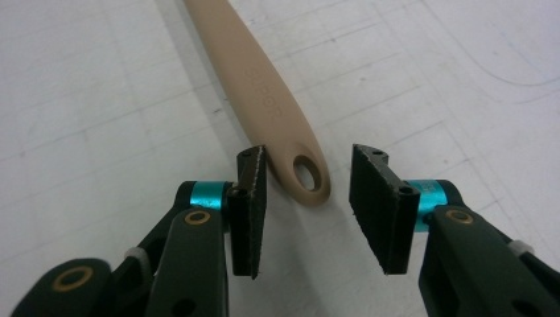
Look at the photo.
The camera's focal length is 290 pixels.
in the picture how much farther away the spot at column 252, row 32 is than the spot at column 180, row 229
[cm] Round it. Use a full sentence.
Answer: The offset in depth of the spot at column 252, row 32 relative to the spot at column 180, row 229 is 8 centimeters.
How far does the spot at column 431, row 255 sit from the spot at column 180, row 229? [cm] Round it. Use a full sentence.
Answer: From the spot at column 180, row 229 to the spot at column 431, row 255 it is 6 centimeters.
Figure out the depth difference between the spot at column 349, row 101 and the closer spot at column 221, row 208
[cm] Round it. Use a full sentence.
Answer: Compared with the spot at column 221, row 208, the spot at column 349, row 101 is farther from the lens by 5 centimeters.
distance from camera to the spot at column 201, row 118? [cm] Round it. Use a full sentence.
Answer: The estimated depth of the spot at column 201, row 118 from the camera is 12 centimeters.
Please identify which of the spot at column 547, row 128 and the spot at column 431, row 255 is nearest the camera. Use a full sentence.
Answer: Out of the spot at column 547, row 128 and the spot at column 431, row 255, closest to the camera is the spot at column 431, row 255.
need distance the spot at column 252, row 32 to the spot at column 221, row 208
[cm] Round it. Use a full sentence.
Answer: As the crow flies, the spot at column 252, row 32 to the spot at column 221, row 208 is 10 centimeters.
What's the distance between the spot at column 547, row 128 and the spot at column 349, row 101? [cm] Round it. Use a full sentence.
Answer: The spot at column 547, row 128 and the spot at column 349, row 101 sit about 9 centimeters from each other.
